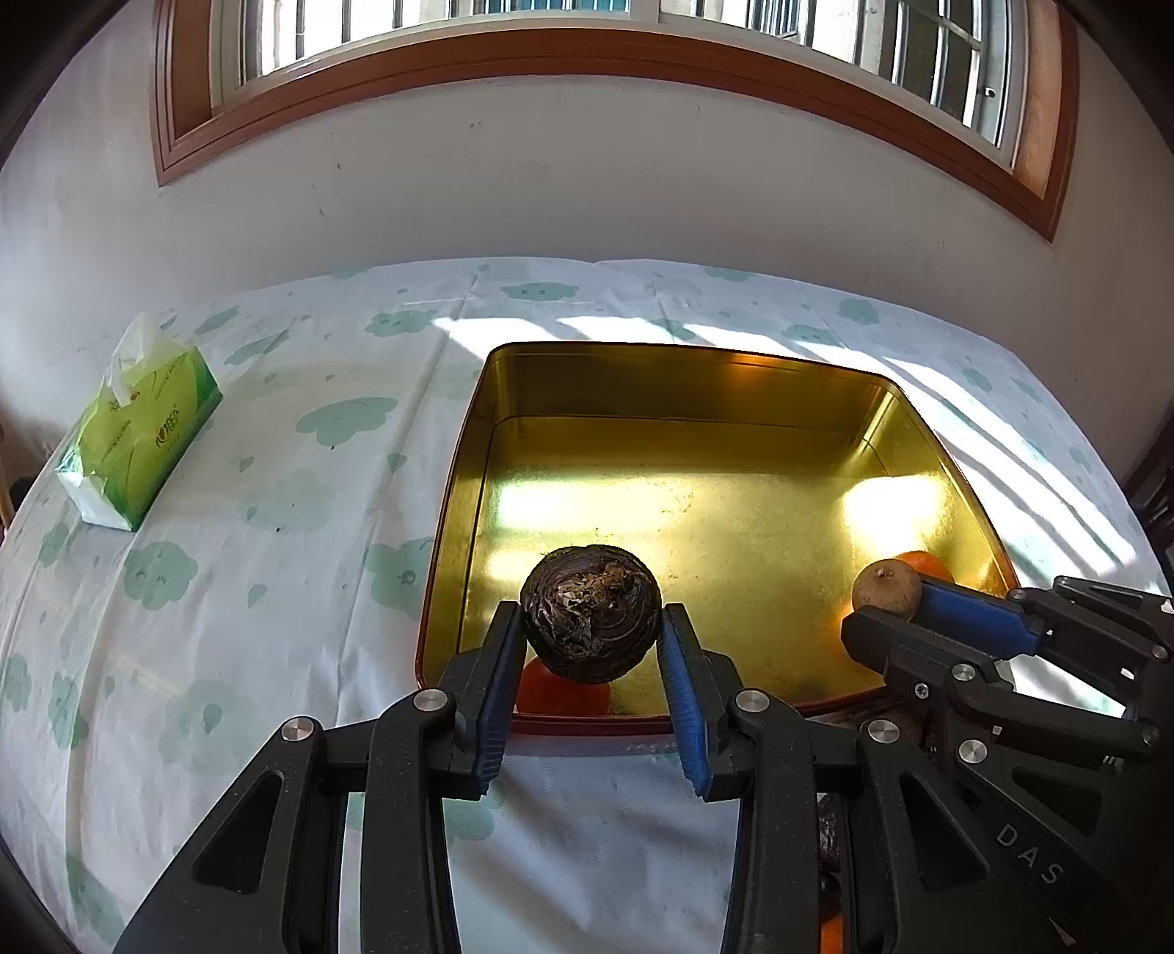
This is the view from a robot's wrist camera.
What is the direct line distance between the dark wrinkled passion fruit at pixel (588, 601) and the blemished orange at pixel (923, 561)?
15.0 cm
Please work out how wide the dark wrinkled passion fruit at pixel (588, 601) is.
3.5 cm
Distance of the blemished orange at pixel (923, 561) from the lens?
15.3 cm
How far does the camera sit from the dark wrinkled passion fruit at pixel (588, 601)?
10.7 cm
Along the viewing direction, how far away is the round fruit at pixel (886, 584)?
11.7 cm
